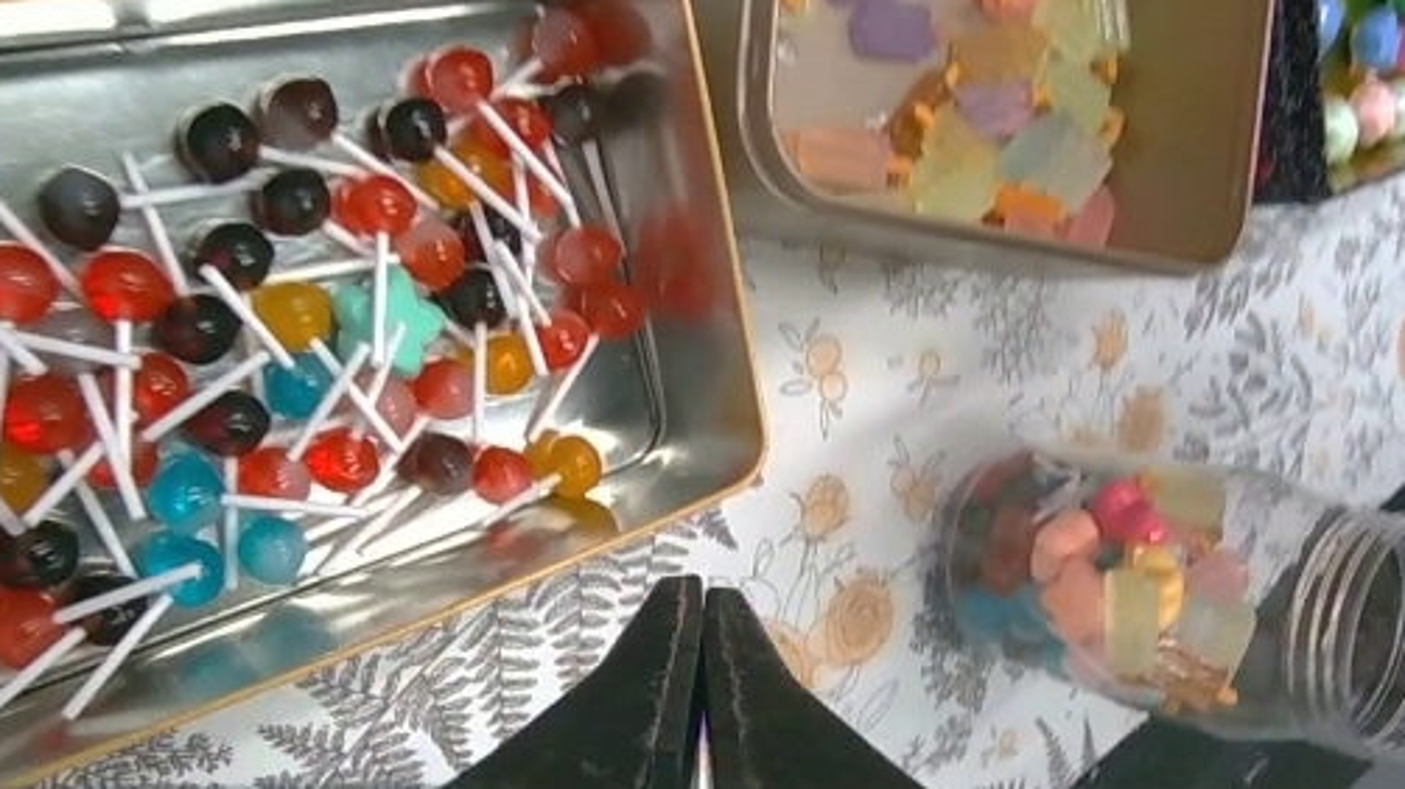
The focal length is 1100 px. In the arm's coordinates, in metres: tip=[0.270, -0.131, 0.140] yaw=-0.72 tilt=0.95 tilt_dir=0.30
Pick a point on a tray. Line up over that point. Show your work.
Tray: at (96, 74)
Going straight down, the gripper lands at: (399, 507)
Error right in the picture ≈ -0.056 m
Error up in the picture ≈ 0.087 m
Picture right, in the arm's axes = (cos(yaw), sin(yaw)) = (cos(-0.72), sin(-0.72)) = (0.752, -0.659)
Picture up, in the arm's axes = (-sin(yaw), cos(yaw)) = (0.659, 0.752)
Move = error right × picture right + error up × picture up = -0.056 × (0.752, -0.659) + 0.087 × (0.659, 0.752) = (0.015, 0.102) m
Target = tip + move = (0.270, -0.131) + (0.015, 0.102) = (0.285, -0.029) m
Length of the move = √(0.015² + 0.102²) = 0.103 m
Lined up to begin with (within 0.02 m)? 0.103 ≥ 0.02, so no
